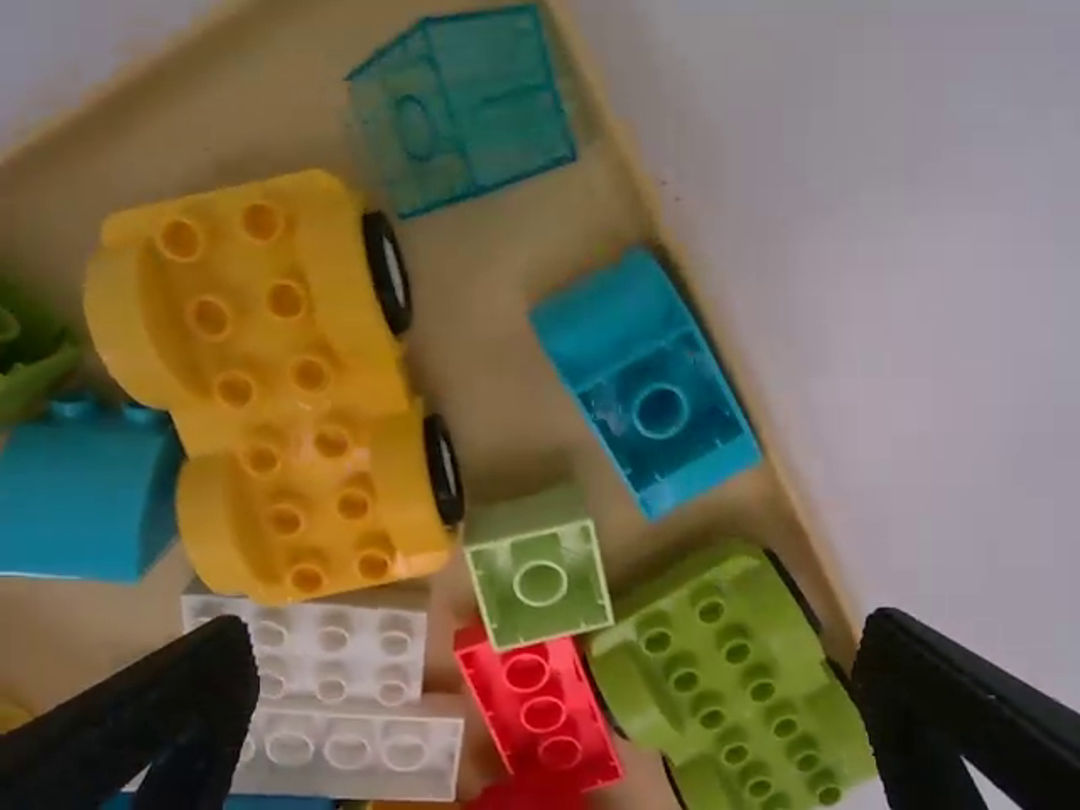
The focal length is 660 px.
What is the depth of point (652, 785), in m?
0.22
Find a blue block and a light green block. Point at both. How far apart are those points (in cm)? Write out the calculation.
Blue block: at (650, 385), depth ≈ 15.3 cm
Light green block: at (540, 579), depth ≈ 16.9 cm
Gap across the image ≈ 5.5 cm
Depth gap = 16.9 − 15.3 = 1.6 cm
Straight-line distance = √(gap across the image² + depth gap²) = √(5.5² + 1.6²) = 5.7 cm
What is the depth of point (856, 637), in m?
0.21
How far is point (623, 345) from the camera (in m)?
0.15
